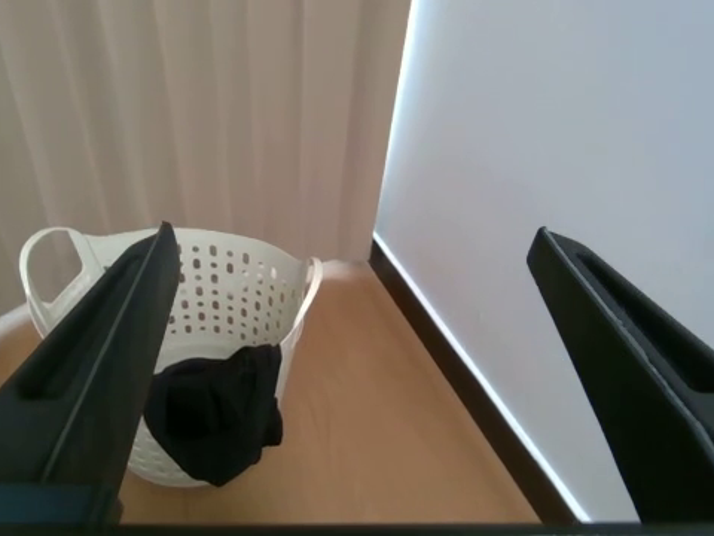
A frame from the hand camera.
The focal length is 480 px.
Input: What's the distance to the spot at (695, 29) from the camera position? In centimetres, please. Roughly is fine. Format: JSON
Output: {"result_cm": 54}
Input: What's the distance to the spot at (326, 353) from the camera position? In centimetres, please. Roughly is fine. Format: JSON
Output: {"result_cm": 112}
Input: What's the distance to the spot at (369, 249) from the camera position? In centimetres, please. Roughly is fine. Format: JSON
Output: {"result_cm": 134}
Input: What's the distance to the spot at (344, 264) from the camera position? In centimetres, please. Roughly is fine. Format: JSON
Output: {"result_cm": 136}
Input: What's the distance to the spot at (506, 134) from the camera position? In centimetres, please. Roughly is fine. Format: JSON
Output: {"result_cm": 82}
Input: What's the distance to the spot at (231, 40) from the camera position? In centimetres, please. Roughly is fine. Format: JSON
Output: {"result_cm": 90}
